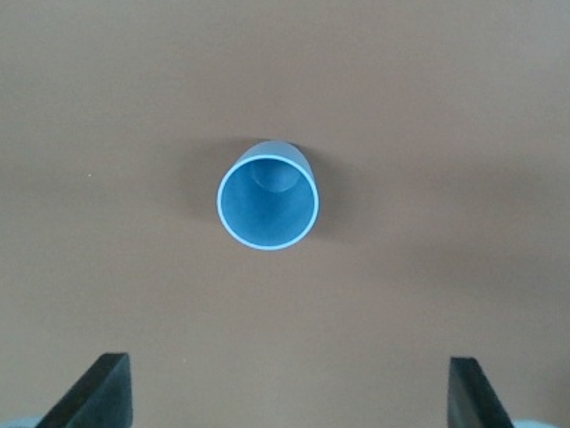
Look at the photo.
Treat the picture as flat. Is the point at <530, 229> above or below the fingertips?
above

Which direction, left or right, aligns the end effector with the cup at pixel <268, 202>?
left

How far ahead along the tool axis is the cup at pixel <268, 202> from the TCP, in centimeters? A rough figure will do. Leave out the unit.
35

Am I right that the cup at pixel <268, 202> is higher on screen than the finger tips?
yes

